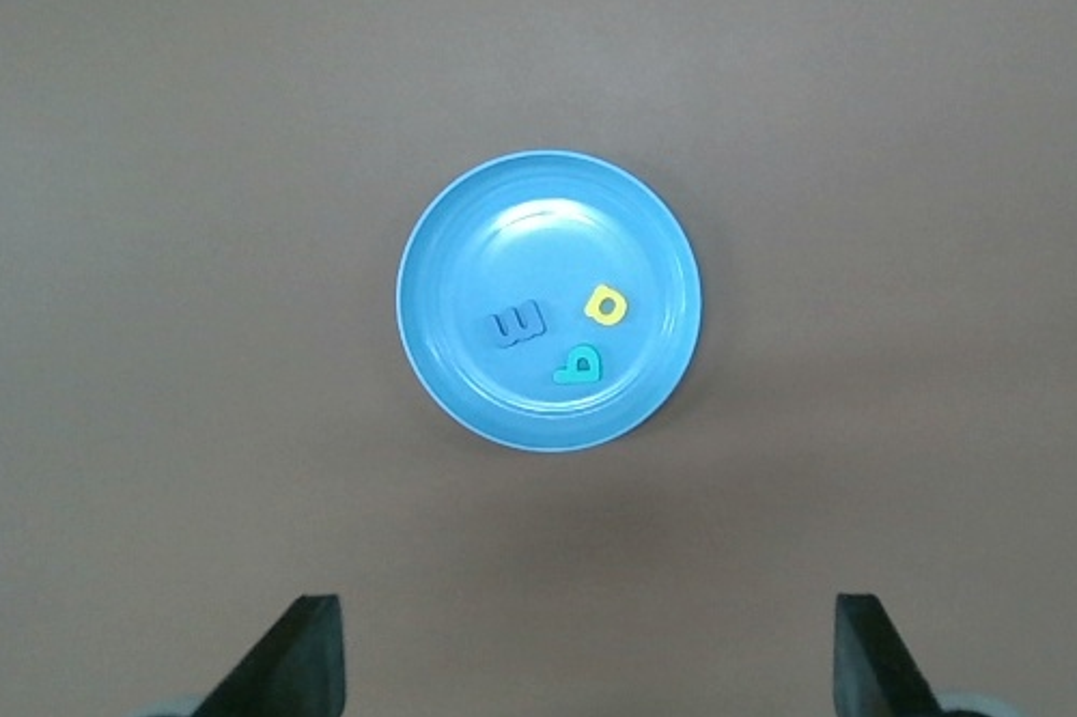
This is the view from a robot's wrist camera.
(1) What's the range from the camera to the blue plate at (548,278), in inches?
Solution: 22.0 in.
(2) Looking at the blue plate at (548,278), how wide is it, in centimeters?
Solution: 19.6 cm.
